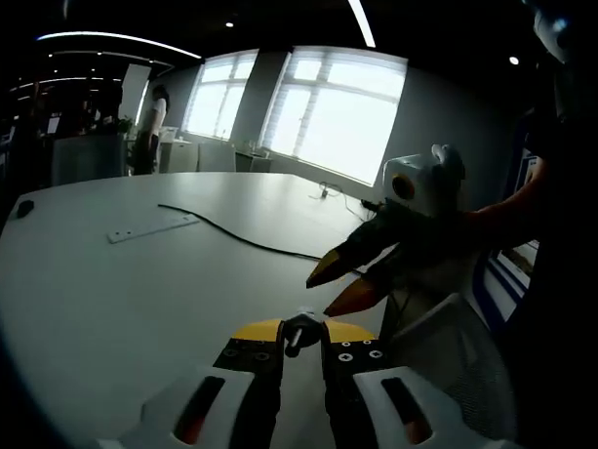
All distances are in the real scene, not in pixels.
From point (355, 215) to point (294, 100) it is 2.28m.
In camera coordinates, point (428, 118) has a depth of 1.76m.
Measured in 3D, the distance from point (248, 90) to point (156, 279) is 3.67m.
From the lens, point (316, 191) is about 1.63m away.
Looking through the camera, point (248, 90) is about 2.98m away.
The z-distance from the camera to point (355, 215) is 1.27m.
